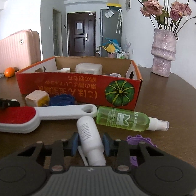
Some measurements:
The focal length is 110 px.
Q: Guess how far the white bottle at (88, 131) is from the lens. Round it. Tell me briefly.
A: The white bottle at (88, 131) sits 5 inches from the camera.
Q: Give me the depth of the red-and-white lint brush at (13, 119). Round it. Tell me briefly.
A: In this image, the depth of the red-and-white lint brush at (13, 119) is roughly 6 inches.
